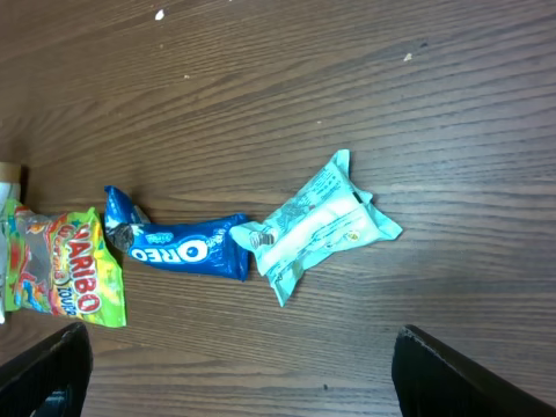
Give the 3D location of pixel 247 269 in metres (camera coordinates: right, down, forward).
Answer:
(-0.029, 0.055, 0.341)

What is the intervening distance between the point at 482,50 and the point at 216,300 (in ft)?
1.020

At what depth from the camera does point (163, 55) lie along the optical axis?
0.404 meters

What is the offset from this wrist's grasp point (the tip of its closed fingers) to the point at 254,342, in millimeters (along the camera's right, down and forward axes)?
(-13, 91, 258)

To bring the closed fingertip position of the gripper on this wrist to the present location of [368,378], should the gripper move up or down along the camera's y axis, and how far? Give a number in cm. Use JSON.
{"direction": "down", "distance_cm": 10.5}

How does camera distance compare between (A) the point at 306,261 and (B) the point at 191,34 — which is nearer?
(A) the point at 306,261

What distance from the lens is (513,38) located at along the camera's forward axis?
0.972ft

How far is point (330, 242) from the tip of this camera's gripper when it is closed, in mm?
207

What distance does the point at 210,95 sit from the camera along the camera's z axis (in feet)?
1.251

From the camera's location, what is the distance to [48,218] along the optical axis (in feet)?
1.351

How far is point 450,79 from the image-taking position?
12.17 inches

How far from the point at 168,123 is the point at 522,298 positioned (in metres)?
0.351

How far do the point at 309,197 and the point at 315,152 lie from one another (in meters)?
0.054

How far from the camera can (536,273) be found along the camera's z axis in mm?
284

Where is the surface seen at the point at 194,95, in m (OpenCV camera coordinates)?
(-0.089, -0.119, 0.388)

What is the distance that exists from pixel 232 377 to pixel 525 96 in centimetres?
33.8

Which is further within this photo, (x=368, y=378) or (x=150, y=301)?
(x=150, y=301)

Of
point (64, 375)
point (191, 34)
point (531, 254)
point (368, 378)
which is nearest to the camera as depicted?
point (64, 375)

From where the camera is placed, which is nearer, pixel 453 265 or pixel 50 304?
pixel 453 265

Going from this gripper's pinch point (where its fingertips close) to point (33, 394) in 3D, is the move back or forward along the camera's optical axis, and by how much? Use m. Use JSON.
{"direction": "back", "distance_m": 0.029}

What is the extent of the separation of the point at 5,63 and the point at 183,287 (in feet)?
1.422

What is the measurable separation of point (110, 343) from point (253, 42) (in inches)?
14.22

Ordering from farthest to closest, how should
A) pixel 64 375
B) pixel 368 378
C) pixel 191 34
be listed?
pixel 191 34
pixel 368 378
pixel 64 375

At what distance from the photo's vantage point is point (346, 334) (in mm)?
325

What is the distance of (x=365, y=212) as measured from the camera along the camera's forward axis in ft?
0.956

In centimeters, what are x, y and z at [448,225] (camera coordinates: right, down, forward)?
(13.1, 1.3, 30.4)

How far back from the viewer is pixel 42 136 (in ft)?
1.525
